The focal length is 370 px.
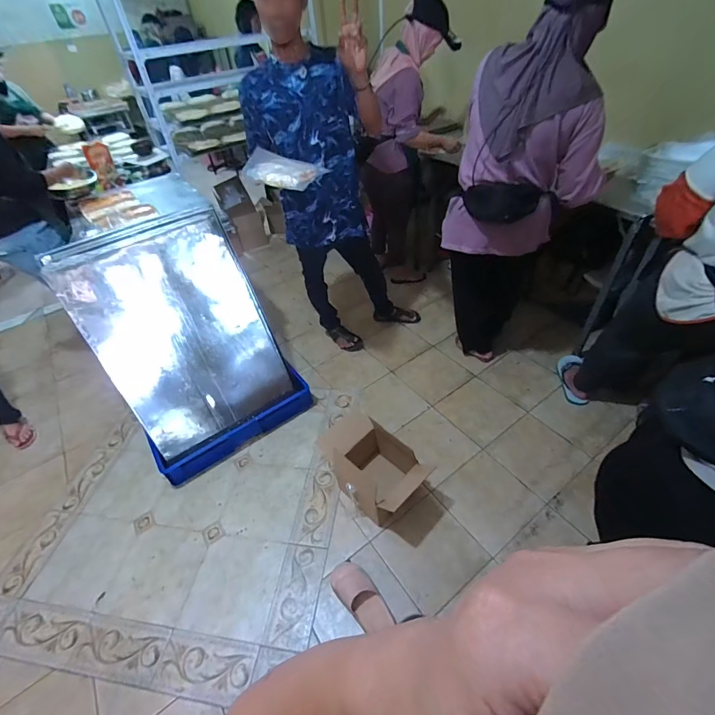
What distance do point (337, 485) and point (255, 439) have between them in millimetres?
449

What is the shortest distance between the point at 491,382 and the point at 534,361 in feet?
0.978

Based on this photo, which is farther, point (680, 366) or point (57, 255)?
point (57, 255)

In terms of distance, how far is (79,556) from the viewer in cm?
138.5

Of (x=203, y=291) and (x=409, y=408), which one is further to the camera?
(x=409, y=408)

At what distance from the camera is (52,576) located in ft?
4.398

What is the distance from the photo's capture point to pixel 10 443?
5.837ft

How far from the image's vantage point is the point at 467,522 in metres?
1.348

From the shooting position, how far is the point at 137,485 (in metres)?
1.547

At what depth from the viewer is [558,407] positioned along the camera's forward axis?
5.489ft

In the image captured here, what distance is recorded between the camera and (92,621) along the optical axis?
1.223m

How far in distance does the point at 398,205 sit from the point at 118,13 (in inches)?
69.89

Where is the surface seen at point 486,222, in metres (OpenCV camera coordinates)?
(0.467, -0.489, 1.327)

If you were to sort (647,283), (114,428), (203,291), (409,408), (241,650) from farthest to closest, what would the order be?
(114,428)
(409,408)
(203,291)
(647,283)
(241,650)

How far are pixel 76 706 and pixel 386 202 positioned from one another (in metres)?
2.406

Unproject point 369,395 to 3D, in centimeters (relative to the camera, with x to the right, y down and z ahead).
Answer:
(5.9, 18.8, 179.8)

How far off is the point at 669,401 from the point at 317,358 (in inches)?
65.19

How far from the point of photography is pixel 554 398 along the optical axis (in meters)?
1.709

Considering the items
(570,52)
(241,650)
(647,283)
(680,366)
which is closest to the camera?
(680,366)

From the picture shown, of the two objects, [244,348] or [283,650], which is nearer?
[283,650]

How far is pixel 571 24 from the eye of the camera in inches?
39.55

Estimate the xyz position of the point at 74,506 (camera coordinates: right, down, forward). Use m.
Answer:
(-1.176, 0.619, 1.525)

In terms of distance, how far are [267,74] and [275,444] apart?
55.84 inches
